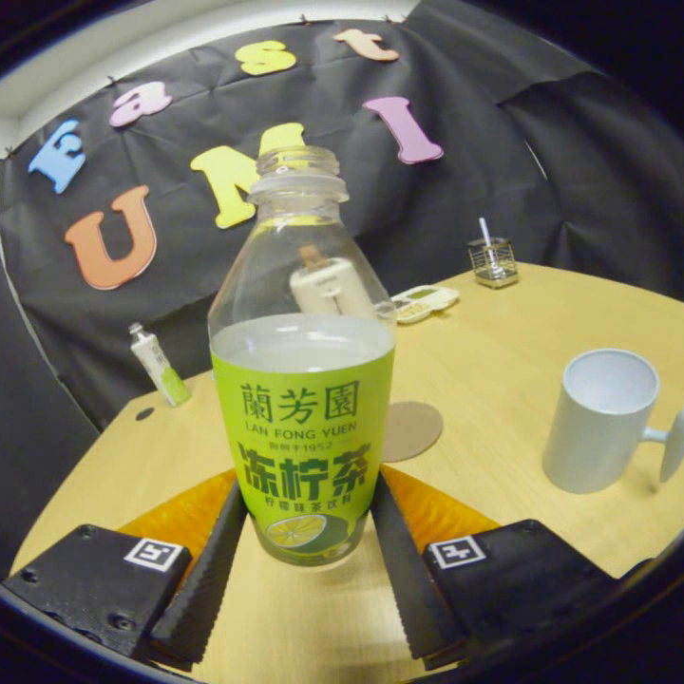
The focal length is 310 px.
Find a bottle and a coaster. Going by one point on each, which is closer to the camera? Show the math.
Bottle: pixel (304, 310), depth: about 8.4 cm
Coaster: pixel (413, 419), depth: about 31.3 cm
Compare the depths: 8.4 < 31.3
Closer: bottle
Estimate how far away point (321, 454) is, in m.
0.088
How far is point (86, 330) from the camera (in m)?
0.701
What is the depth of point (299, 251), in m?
0.088
